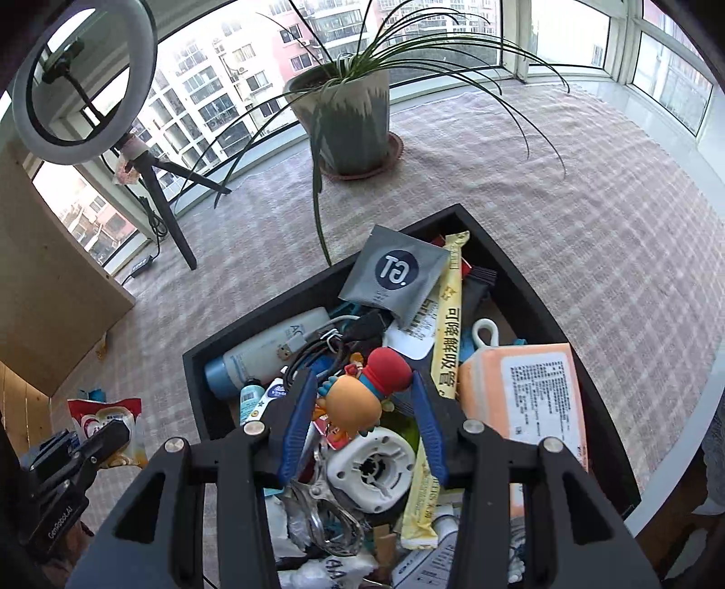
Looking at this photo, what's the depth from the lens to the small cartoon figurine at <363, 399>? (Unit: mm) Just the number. 105
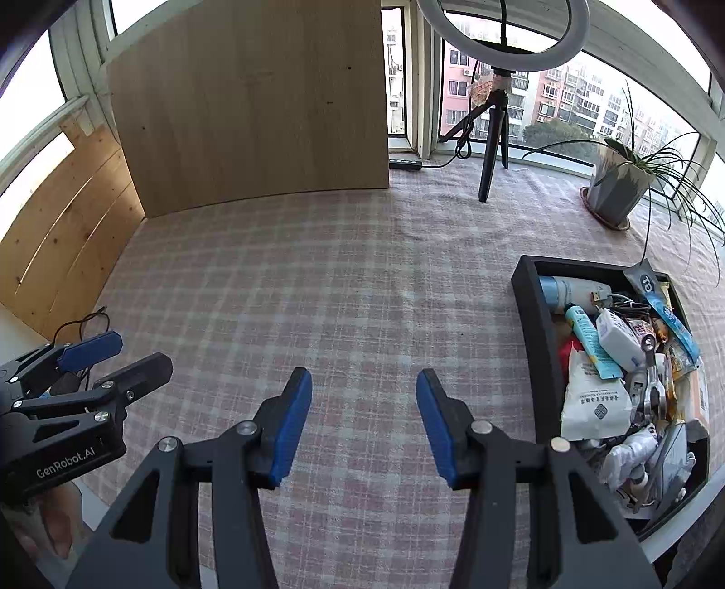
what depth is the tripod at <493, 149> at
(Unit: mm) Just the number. 350
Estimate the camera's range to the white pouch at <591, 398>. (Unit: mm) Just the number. 166
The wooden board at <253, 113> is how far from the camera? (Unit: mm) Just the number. 335
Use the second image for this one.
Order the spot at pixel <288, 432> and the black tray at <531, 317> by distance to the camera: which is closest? spot at pixel <288, 432>
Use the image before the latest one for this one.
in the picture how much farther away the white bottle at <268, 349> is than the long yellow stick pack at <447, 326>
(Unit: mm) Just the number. 49
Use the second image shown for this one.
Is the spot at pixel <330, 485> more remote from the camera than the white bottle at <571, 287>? No.
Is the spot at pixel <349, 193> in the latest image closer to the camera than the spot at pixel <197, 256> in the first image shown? No.
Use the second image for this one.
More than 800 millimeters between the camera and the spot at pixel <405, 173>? No.
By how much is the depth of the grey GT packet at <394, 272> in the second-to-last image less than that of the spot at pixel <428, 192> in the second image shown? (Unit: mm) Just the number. 186
